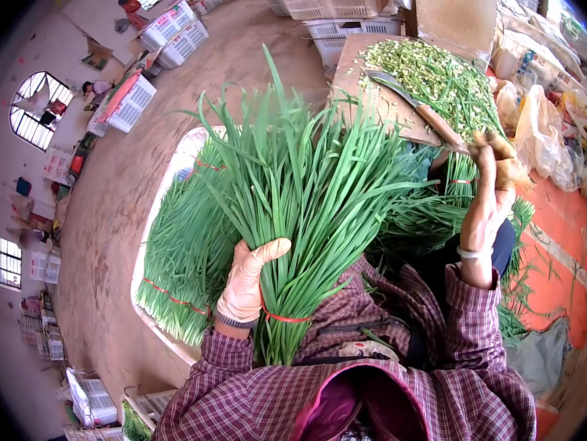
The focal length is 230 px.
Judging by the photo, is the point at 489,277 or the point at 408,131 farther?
the point at 408,131

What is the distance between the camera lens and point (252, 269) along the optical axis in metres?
0.291

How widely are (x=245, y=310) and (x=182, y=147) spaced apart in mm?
682

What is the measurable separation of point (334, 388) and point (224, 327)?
0.599 feet

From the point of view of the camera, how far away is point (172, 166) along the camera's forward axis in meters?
0.711

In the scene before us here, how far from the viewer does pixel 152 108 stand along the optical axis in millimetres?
1639

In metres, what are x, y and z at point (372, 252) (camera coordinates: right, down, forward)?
(0.252, 0.103, 0.688)

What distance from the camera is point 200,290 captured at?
513 mm

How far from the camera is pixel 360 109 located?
0.896ft

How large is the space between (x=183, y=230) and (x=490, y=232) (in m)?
0.628

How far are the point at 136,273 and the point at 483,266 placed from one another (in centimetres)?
89.0

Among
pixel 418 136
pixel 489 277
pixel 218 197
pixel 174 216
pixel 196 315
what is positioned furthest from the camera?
pixel 174 216

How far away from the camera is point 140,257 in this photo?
2.110 ft

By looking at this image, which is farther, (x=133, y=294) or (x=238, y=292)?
(x=133, y=294)

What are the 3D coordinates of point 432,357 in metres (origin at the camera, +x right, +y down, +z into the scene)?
(0.234, 0.232, 0.276)

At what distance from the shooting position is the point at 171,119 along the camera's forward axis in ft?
4.658

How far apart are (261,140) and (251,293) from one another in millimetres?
203

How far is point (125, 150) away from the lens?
174.7cm

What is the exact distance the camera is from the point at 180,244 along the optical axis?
532 mm

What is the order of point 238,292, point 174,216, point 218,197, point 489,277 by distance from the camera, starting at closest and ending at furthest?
point 489,277 → point 238,292 → point 218,197 → point 174,216

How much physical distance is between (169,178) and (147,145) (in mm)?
1166

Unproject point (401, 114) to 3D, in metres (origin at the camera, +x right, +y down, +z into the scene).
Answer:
(0.231, -0.230, 0.410)

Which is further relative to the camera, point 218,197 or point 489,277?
point 218,197
